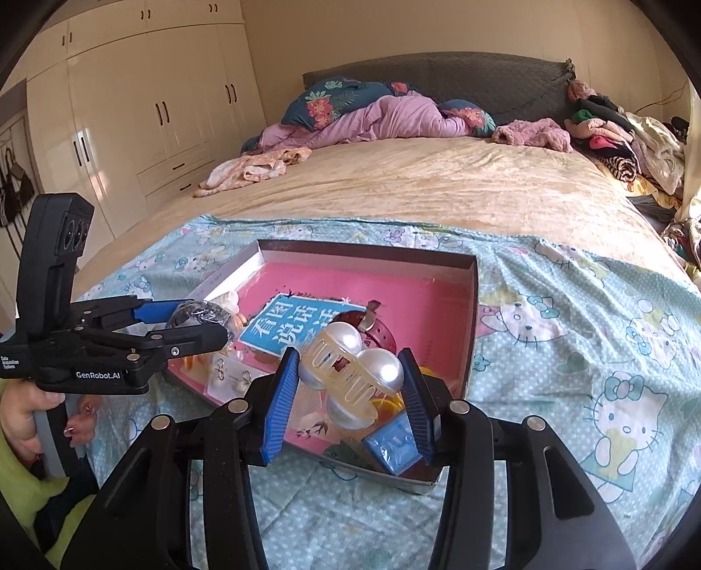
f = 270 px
the nearby tray at (471, 325) distance to camera = 20cm
pixel (194, 353) z-depth = 14cm
distance from camera to pixel (201, 350) = 15cm
which farther pixel (218, 362) vs pixel (213, 260) = Pixel (213, 260)
closer to viewer pixel (266, 328) vs pixel (288, 84) = Pixel (266, 328)
pixel (194, 353) ↔ the nearby tray at (471, 325) distance = 20cm
